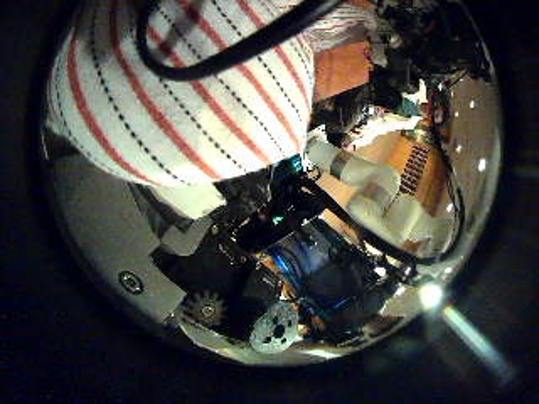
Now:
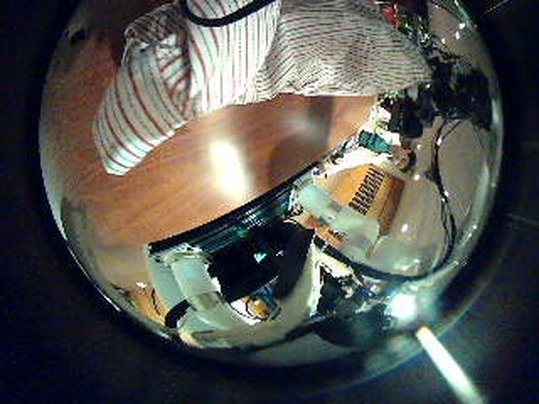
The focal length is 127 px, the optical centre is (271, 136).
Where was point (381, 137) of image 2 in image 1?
[406, 98]
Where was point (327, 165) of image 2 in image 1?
[353, 135]
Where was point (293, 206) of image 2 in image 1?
[309, 167]
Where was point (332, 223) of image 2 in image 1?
[343, 174]
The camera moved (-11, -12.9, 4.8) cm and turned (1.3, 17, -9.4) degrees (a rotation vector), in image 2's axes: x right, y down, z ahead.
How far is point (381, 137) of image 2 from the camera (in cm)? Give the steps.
Match in image 1: (406, 98)
Lens distortion: too large to triangulate
Depth by eye: about 86.5 cm
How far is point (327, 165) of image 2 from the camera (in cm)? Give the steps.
Match in image 1: (353, 135)
Lens distortion: too large to triangulate
Depth by eye: about 91.3 cm
